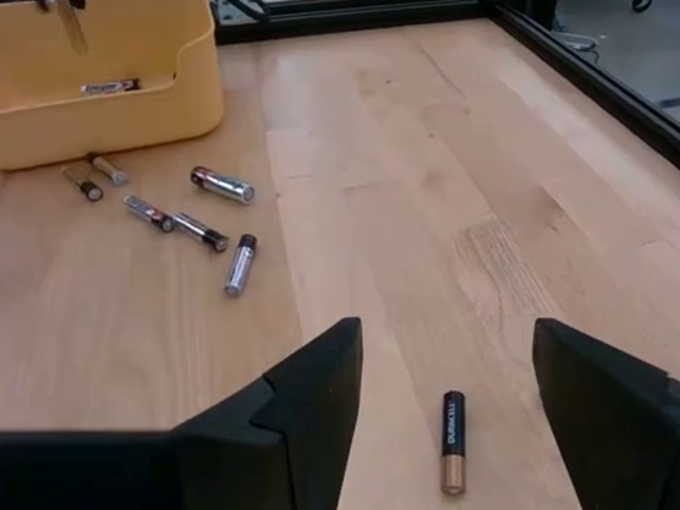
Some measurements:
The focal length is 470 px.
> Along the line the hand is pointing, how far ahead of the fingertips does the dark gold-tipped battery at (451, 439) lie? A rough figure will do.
approximately 7 centimetres
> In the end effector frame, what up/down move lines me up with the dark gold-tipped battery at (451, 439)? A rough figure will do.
9 centimetres down
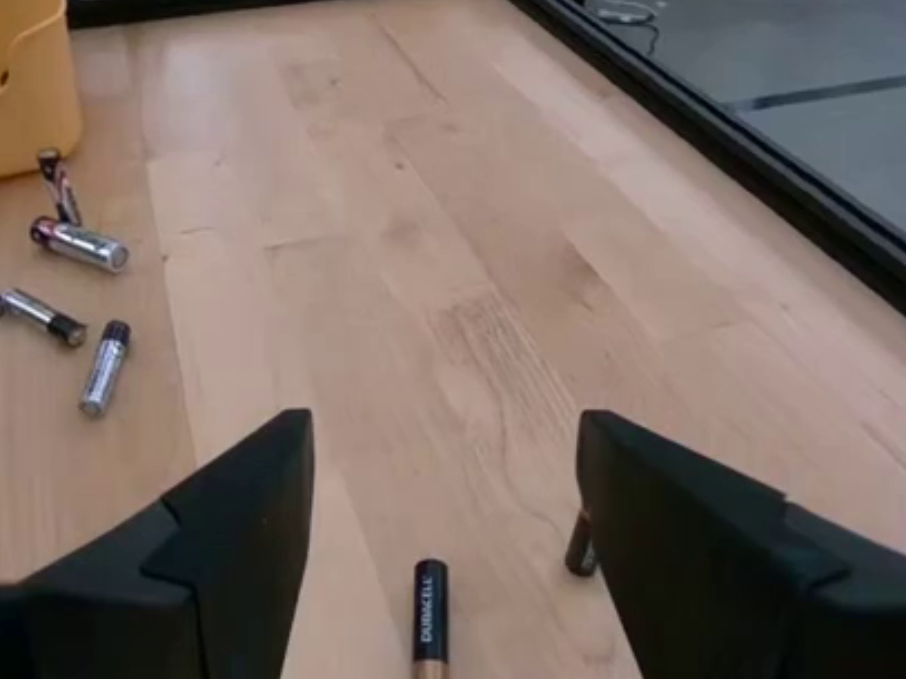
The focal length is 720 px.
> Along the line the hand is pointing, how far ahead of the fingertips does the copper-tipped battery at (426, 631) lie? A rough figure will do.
approximately 7 centimetres
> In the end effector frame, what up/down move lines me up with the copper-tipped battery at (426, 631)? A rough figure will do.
10 centimetres down
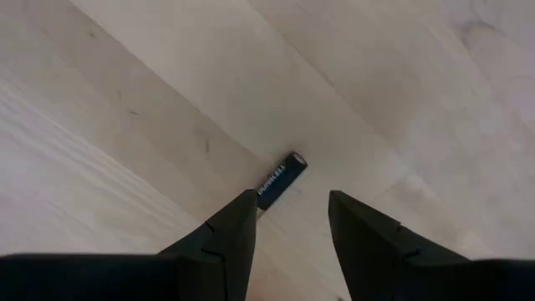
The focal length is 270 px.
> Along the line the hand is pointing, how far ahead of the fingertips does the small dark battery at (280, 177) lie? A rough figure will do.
approximately 2 centimetres
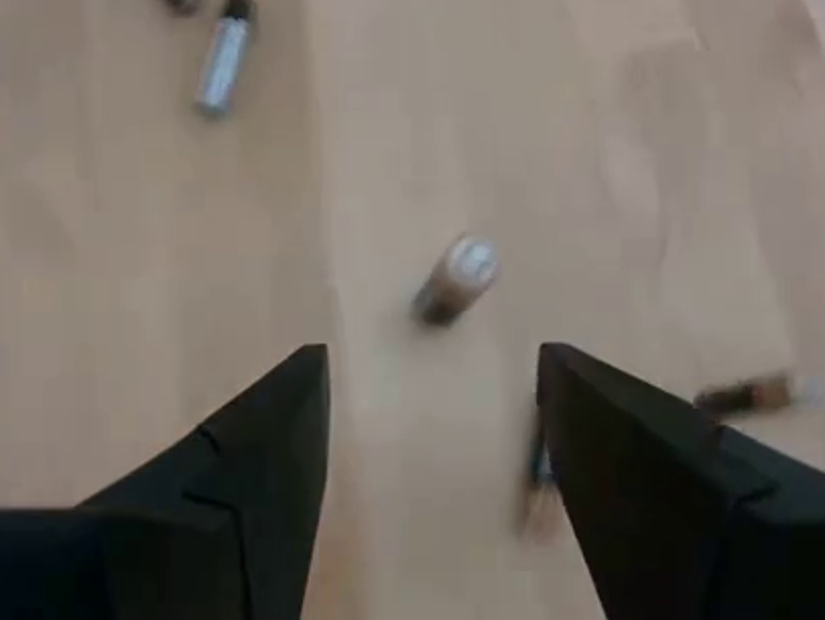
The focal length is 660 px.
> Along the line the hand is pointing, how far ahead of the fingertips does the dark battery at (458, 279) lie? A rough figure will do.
approximately 5 centimetres
